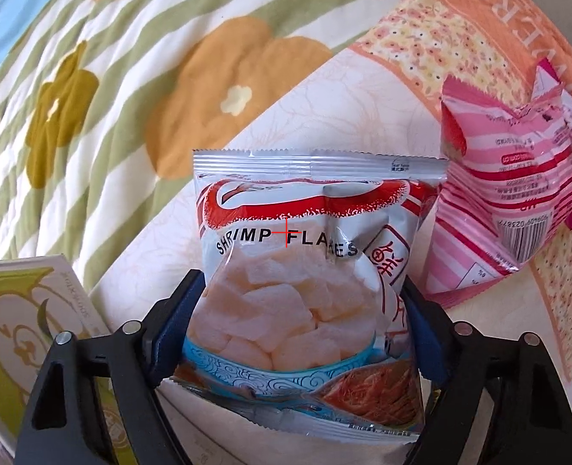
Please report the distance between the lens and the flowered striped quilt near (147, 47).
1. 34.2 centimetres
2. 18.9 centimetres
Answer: 1. 34.2 centimetres
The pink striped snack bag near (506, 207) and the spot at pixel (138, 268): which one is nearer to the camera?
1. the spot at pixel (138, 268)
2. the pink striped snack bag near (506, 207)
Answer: 2. the pink striped snack bag near (506, 207)
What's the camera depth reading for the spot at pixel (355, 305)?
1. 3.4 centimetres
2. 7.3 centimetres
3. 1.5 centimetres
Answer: 2. 7.3 centimetres
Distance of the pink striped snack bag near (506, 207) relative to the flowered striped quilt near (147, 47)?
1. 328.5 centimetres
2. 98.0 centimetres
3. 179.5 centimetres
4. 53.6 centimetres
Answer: 4. 53.6 centimetres
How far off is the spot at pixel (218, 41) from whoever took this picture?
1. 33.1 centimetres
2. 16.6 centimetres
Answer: 1. 33.1 centimetres
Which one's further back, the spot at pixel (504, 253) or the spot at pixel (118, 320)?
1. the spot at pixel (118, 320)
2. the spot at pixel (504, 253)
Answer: 1. the spot at pixel (118, 320)
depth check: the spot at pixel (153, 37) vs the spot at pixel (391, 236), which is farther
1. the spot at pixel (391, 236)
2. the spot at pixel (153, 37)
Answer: 2. the spot at pixel (153, 37)
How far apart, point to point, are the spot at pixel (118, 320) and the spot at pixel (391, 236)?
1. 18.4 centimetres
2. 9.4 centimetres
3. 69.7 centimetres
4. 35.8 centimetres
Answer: 1. 18.4 centimetres
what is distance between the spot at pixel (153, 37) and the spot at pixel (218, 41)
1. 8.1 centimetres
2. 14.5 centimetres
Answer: 2. 14.5 centimetres
